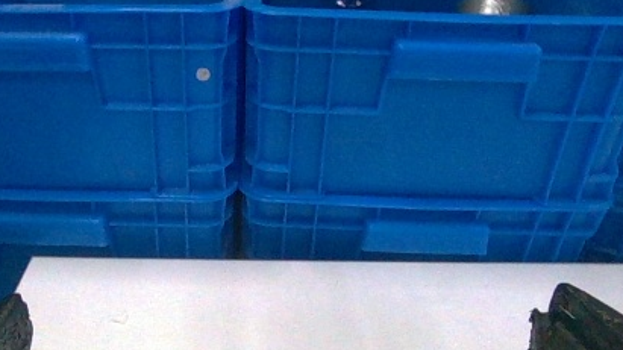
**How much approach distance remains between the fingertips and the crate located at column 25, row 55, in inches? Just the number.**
13.3

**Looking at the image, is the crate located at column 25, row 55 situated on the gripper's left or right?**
left

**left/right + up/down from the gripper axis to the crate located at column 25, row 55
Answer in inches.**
left 6.0, down 2.9

